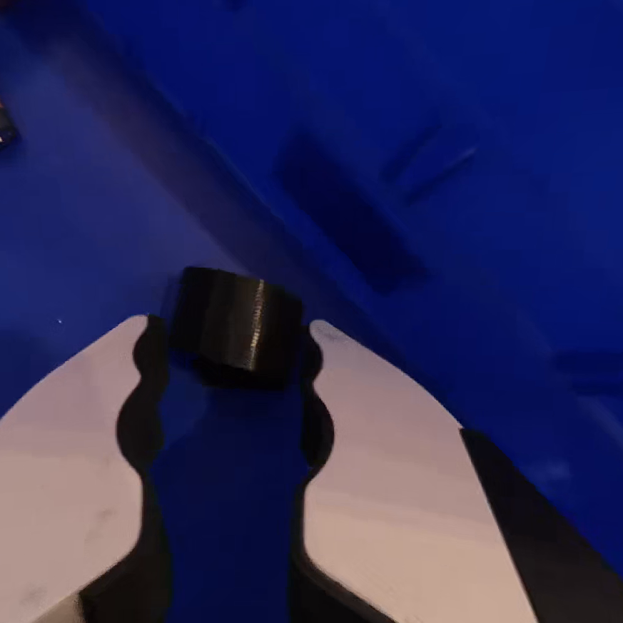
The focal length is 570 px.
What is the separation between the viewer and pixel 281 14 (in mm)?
99

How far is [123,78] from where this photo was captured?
0.497 ft

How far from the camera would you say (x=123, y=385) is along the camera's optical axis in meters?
0.098

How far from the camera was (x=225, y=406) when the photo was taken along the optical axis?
0.149 m

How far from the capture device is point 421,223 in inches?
4.45

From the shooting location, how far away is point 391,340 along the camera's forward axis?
0.158 meters

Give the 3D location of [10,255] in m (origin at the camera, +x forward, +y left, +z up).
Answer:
(0.141, 0.079, 0.014)

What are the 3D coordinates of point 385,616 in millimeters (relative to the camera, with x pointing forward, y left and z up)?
(64, -8, -35)

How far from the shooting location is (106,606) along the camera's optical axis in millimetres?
62

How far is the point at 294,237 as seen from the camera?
0.157 meters

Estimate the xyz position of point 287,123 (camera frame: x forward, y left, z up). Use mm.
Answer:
(121, 6, 38)

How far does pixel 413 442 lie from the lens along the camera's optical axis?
93 mm
